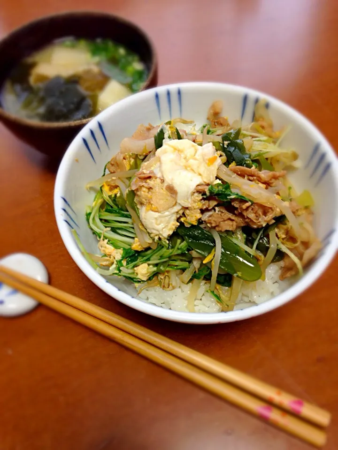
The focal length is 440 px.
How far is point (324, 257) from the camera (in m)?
0.262
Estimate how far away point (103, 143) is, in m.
0.323
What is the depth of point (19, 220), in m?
0.372
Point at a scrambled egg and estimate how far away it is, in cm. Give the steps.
Position in the image: (183, 179)
Opposite edges: (153, 235), (197, 146)
Apparent span = √((197 − 153)² + (235 − 146)²) = 99 px
Actual span ≈ 6.0 cm
Depth = focal length × actual span ÷ apparent span = 440 × 6.0 ÷ 99 = 26.7 cm
